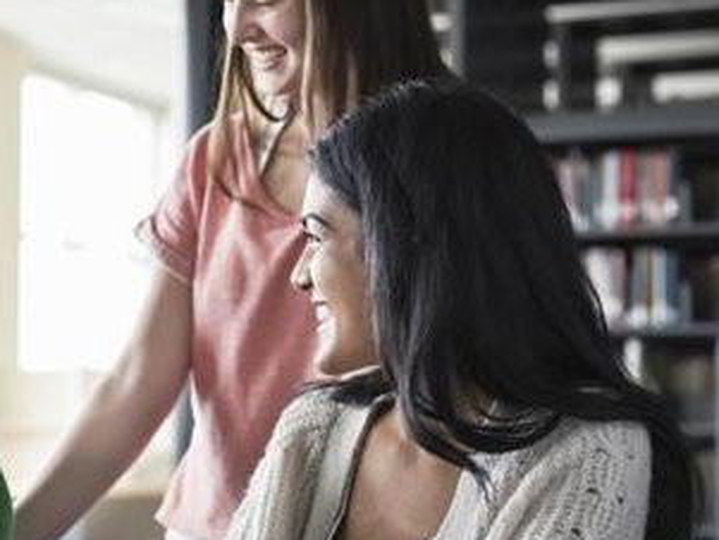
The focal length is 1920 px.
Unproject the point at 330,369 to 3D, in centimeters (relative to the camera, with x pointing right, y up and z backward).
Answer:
(-2, -8, -153)

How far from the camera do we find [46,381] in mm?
6377

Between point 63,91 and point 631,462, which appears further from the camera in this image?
point 63,91

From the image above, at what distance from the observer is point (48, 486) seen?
2.04 meters

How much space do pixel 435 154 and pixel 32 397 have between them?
5254 mm

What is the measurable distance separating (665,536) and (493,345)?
20cm

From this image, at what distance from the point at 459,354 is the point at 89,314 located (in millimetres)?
8321

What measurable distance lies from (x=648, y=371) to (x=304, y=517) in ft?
14.2

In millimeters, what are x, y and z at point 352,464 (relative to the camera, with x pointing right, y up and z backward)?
(-5, -152, -1496)

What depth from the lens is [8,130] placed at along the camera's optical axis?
8526 mm

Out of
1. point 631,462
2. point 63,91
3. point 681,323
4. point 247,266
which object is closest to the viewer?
point 631,462

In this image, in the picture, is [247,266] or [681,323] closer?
[247,266]

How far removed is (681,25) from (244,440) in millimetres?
6174

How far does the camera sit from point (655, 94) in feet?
31.8

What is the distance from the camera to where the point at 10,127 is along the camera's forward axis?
8.54 m

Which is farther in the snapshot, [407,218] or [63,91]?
[63,91]

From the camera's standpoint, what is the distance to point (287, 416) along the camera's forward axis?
1582mm

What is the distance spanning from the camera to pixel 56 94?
30.3ft

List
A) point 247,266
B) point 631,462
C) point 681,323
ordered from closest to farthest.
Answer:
point 631,462
point 247,266
point 681,323

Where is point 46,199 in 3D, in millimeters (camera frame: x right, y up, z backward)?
(-1491, 337, -9121)

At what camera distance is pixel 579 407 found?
140 centimetres

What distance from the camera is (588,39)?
20.5 feet

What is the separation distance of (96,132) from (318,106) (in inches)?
311
